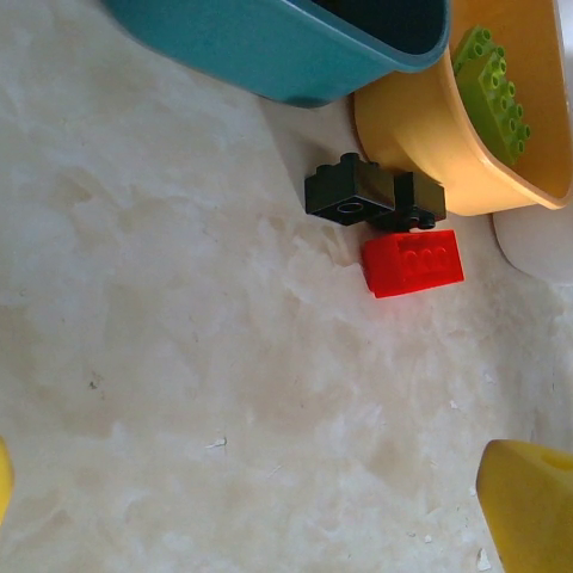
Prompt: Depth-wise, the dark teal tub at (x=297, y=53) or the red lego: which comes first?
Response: dark teal tub

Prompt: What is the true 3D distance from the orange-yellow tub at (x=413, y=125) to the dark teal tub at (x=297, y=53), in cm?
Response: 8.7

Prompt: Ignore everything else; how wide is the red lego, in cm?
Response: 3.1

